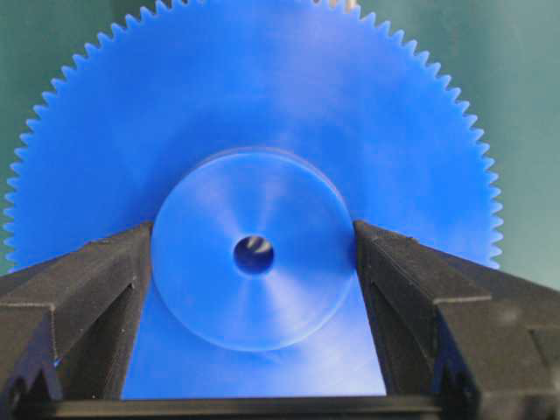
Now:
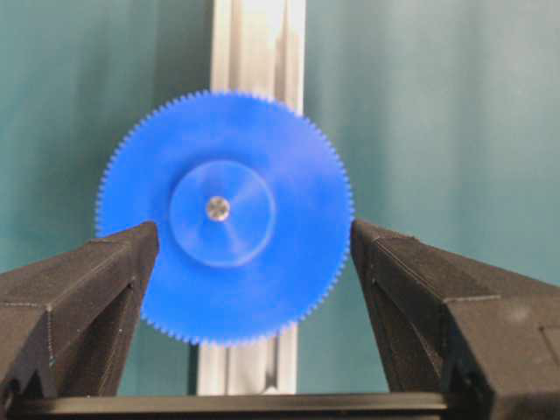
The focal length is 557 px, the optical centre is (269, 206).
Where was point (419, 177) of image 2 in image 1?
[549, 83]
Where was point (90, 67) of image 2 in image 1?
out of view
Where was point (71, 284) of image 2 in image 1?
on the gripper
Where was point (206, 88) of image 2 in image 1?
out of view
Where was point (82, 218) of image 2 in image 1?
hidden
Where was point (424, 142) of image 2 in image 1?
[559, 24]
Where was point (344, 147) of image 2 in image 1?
[430, 48]
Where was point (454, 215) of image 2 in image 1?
out of view
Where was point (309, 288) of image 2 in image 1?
hidden
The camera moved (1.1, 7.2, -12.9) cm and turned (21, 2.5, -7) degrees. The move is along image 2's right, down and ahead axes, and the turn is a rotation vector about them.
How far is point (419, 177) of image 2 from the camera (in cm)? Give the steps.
Same point in image 1: (549, 83)
Lens distortion: small
Without the rotation = (549, 83) rotated by (-21, -2.5, 7) degrees = (519, 323)
Disparity in y = 323 − 177 = 146 px
Pixels from centre = 323 − 206 = 117 px
Depth = (focal length × move down − pixels from centre × move ahead) / disparity = (557 × 7.2 − 117 × (-12.9)) / 146 = (4010.4 − (-1509.3)) / 146 = 5519.7 / 146 = 37.8 cm
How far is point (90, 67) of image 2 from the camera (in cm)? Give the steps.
Same point in image 1: out of view, so can't triangulate
Depth ≈ 38.8 cm
